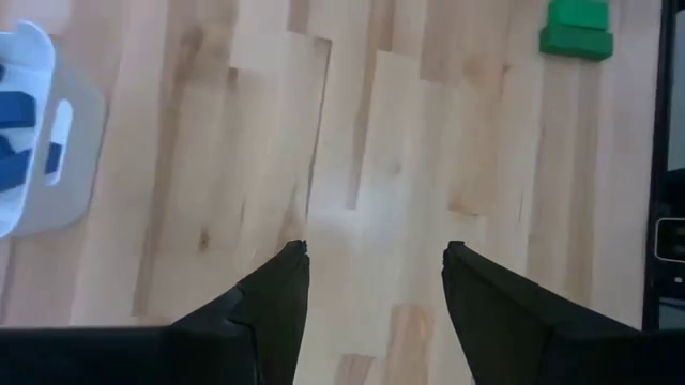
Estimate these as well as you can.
Between saying the dark blue block at (17,102) is on the photo's right and saying it is on the photo's left, which is accurate, the first or the second?
(A) the first
(B) the second
-> B
Which way, left or right, should the view swing so the shot moves off the green block at (574,42) and onto the dark blue block at (17,102)?
(A) left
(B) right
-> A
With col = 1 - int(2 * x / width), which index would the green block at (574,42) get, column 1 or column 0?
(A) column 0
(B) column 1
-> A
